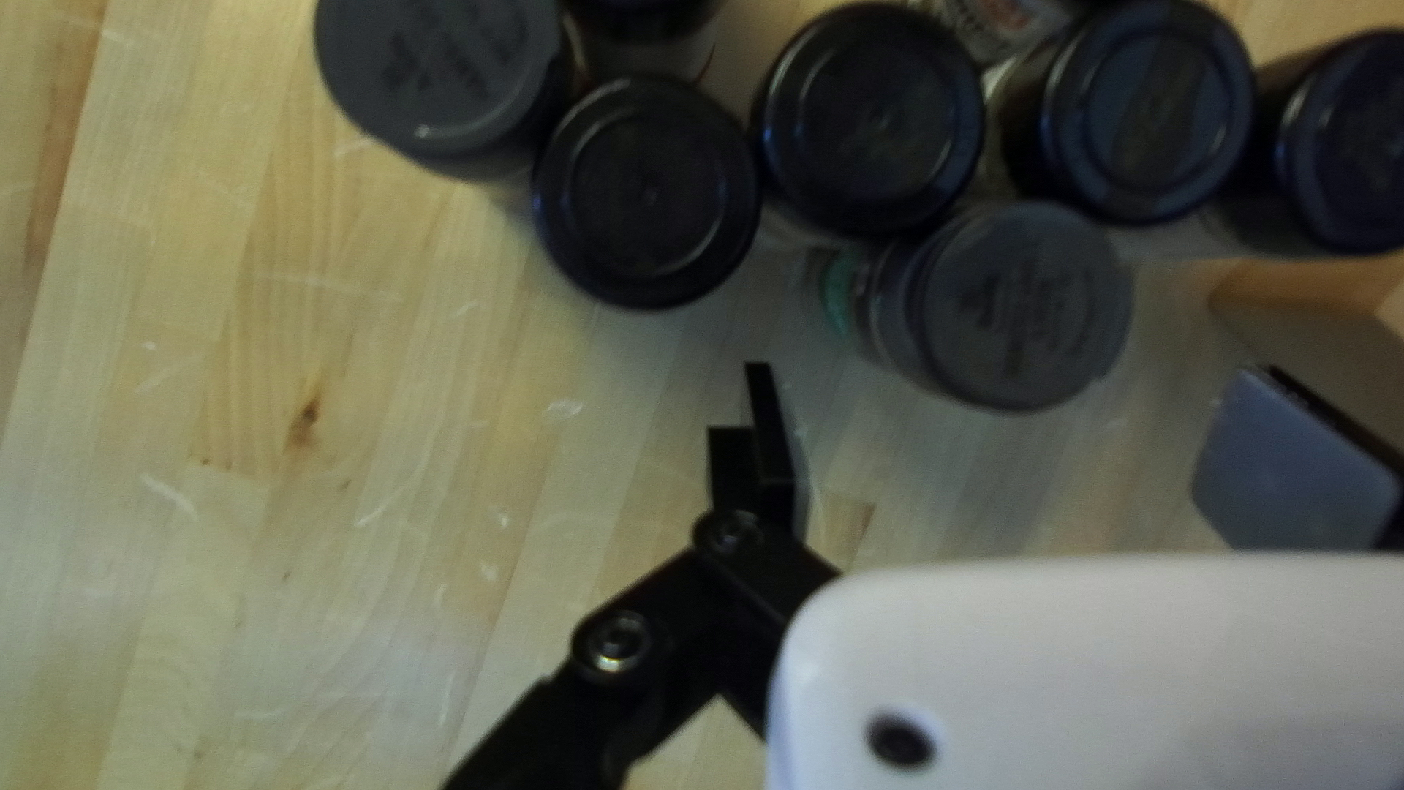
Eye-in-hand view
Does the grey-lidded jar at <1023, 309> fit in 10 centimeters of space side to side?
yes
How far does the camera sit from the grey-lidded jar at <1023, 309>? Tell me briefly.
Its depth is about 15.0 centimeters.
